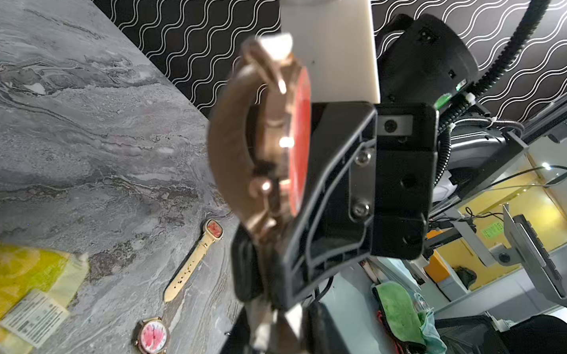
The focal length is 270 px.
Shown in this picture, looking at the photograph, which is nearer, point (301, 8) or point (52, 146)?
point (301, 8)

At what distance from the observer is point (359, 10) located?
4.17 inches

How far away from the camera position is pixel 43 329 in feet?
0.74

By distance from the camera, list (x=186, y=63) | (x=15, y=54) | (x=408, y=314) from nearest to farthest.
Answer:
1. (x=15, y=54)
2. (x=186, y=63)
3. (x=408, y=314)

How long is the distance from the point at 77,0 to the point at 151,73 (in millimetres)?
188

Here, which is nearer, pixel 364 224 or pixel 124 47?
pixel 364 224

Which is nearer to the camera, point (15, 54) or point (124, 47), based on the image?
point (15, 54)

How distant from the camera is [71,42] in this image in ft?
1.49

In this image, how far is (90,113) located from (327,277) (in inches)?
17.65

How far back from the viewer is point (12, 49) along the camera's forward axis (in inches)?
14.12

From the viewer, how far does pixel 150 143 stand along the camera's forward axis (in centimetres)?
45.9

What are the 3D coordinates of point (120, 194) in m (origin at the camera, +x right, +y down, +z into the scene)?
(-0.215, 0.021, 0.356)

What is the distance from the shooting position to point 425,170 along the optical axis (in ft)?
0.40

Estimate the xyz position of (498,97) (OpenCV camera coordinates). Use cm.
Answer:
(50.7, -17.7, 61.0)

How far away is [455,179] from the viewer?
39.7cm

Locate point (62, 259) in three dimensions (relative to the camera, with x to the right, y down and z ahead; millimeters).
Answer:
(-211, 73, 260)

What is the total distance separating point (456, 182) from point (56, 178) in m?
0.53

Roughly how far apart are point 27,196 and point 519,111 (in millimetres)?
906

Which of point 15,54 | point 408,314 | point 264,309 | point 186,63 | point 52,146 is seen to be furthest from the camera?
point 408,314

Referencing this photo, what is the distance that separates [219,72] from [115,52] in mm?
220

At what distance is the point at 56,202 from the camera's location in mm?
290

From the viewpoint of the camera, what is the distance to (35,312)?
8.87 inches

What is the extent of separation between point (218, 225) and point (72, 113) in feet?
0.84
